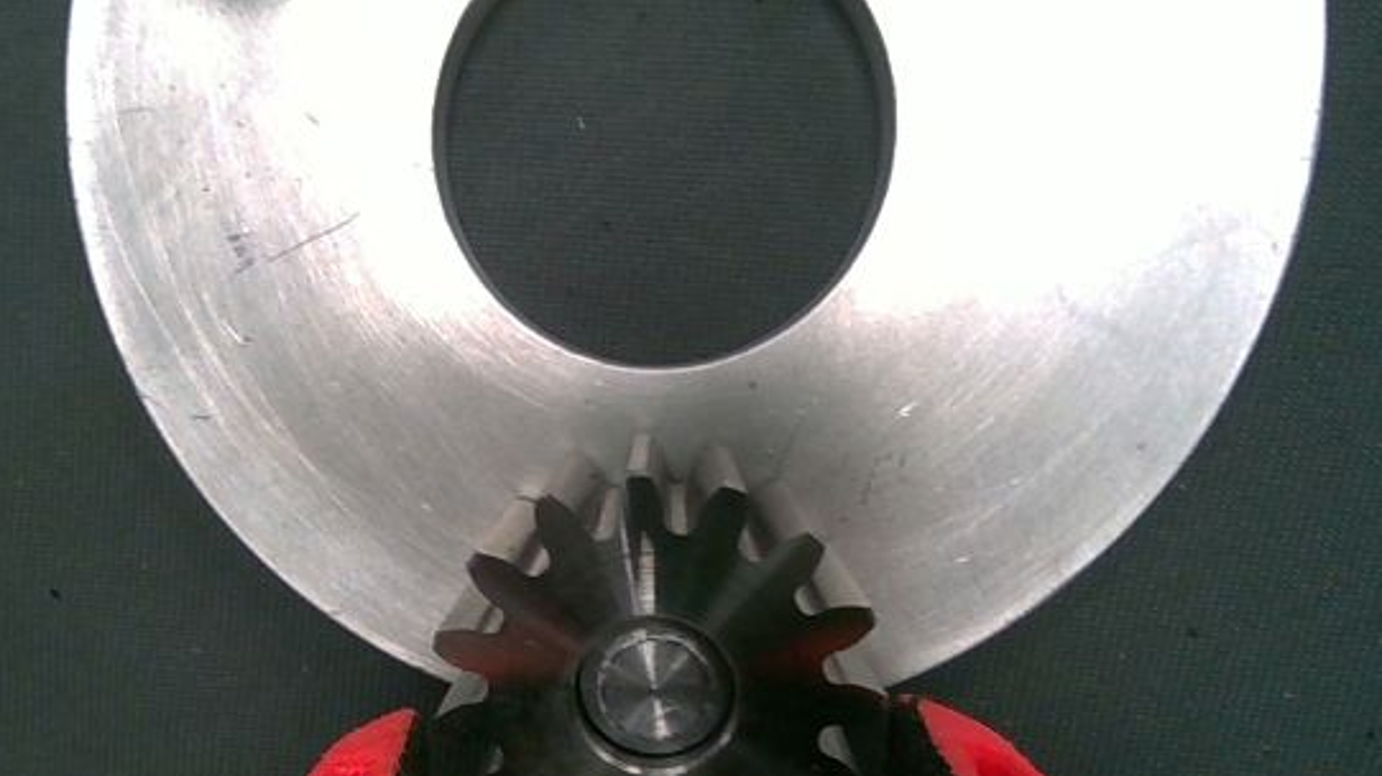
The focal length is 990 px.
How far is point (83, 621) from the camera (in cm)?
13.1
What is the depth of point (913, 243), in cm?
10.7
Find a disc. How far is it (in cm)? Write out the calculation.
Location: (1033, 335)
Edge pixels: (95, 278), (1278, 278)
Span in the image = 1278 − 95 = 1183 px
Actual span ≈ 13.4 cm
Depth = focal length × actual span ÷ span in the image = 990 × 13.4 ÷ 1183 = 11.2 cm
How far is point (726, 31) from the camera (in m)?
0.111
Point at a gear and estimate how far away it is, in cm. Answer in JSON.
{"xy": [657, 693], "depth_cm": 9.1}
